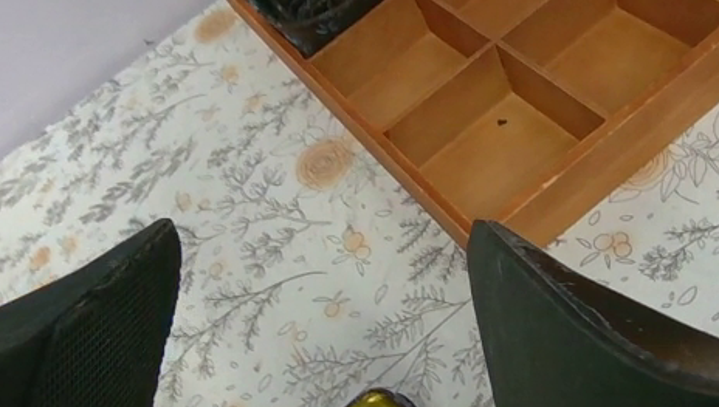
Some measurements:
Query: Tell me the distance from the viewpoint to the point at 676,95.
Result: The image puts the point at 676,95 at a depth of 32.9cm.
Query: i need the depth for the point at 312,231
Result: From the look of it, the point at 312,231 is 41.3cm from the camera.
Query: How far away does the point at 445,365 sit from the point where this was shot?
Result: From the look of it, the point at 445,365 is 34.2cm from the camera.
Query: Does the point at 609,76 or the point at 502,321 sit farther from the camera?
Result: Comparing how far the point at 609,76 and the point at 502,321 are from the camera, the farther is the point at 609,76.
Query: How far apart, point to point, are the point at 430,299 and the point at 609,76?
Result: The real-world distance between the point at 430,299 and the point at 609,76 is approximately 16.4cm.
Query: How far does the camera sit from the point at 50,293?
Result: Along the camera's viewing axis, the point at 50,293 is 9.9cm out.
